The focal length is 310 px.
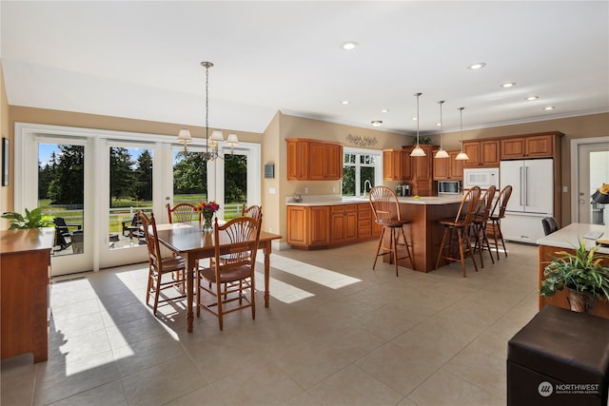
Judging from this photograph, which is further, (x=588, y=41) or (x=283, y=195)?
(x=283, y=195)

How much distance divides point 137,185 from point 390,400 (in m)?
4.72

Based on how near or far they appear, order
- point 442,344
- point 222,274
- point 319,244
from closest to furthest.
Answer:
1. point 442,344
2. point 222,274
3. point 319,244

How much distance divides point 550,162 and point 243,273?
6.26m

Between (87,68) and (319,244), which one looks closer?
(87,68)

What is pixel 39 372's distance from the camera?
219 cm

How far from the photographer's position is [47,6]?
2.40 m

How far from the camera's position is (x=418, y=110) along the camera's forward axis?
5.83 meters

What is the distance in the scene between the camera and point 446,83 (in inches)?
170

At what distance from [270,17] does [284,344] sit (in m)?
2.71

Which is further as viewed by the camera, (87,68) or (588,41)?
(87,68)

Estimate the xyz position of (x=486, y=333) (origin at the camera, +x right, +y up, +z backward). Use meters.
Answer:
(1.58, -1.13, -2.71)

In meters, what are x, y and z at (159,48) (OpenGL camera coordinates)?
(-1.45, 1.55, -3.13)

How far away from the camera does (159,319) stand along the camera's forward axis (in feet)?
9.94

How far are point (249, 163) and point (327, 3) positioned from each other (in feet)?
13.7

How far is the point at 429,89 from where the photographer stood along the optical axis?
4.64 metres

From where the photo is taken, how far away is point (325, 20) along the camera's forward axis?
2.64m

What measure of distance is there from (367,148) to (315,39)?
483cm

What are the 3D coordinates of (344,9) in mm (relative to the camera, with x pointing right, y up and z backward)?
(320, 1534, -2465)

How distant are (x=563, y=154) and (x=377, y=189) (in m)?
4.50

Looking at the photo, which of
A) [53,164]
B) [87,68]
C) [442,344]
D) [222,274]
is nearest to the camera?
[442,344]

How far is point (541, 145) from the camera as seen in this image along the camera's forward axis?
610 centimetres

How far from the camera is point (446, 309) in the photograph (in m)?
3.21
